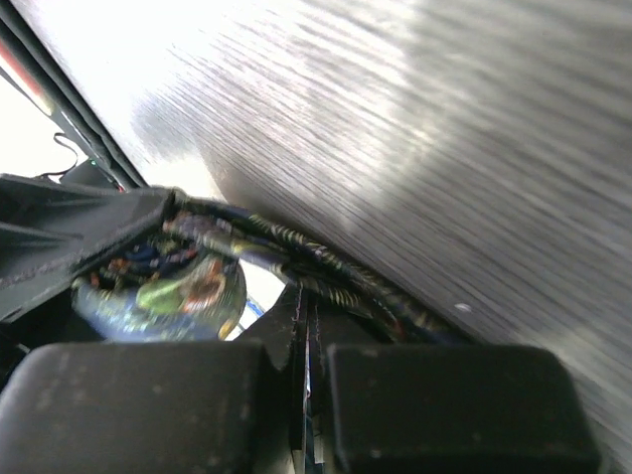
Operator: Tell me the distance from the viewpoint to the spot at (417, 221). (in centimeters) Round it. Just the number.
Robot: 8
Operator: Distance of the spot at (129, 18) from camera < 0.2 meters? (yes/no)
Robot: yes
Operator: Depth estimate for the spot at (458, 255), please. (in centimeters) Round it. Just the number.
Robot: 7
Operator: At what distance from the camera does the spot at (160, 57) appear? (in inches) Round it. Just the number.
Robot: 5
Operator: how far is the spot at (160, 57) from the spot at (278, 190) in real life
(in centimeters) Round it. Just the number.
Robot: 5
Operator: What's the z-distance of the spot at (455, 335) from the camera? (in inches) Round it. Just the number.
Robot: 4
